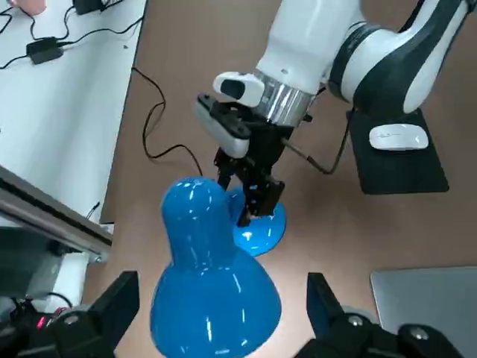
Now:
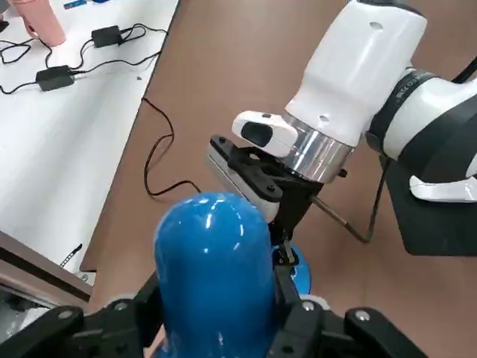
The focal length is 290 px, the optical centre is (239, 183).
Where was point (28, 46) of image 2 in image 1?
[9, 16]
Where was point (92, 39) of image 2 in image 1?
[73, 6]
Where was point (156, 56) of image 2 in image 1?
[140, 22]
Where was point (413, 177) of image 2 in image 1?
[372, 129]
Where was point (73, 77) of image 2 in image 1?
[62, 49]
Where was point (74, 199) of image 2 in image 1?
[84, 165]
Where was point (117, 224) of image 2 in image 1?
[125, 184]
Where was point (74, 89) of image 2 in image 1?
[64, 60]
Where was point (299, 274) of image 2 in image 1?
[277, 216]
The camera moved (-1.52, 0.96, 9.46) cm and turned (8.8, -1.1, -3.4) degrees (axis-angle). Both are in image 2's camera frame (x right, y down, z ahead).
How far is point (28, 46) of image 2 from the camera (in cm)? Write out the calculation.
Match in image 1: (9, 16)
Lens distortion: small
With the camera's turn undone = (9, 16) rotated by (-8.8, 1.1, 3.4) degrees = (42, 61)
Parallax in y = 61 − 46 = 15 px
Pixels from centre = 61 − 183 = -122 px
Depth = (focal length × move down − pixels from centre × move ahead) ÷ parallax = (290 × 0.96 − (-122) × 9.46) ÷ 15 = (278.4 − (-1154.12)) ÷ 15 = 1432.52 ÷ 15 = 95.5 cm
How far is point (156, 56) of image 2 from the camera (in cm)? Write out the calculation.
Match in image 1: (140, 22)
Lens distortion: small
With the camera's turn undone = (140, 22) rotated by (-8.8, 1.1, 3.4) degrees = (160, 72)
Parallax in y = 72 − 56 = 16 px
Pixels from centre = 72 − 183 = -111 px
Depth = (focal length × move down − pixels from centre × move ahead) ÷ parallax = (290 × 0.96 − (-111) × 9.46) ÷ 16 = (278.4 − (-1050.06)) ÷ 16 = 1328.46 ÷ 16 = 83.0 cm
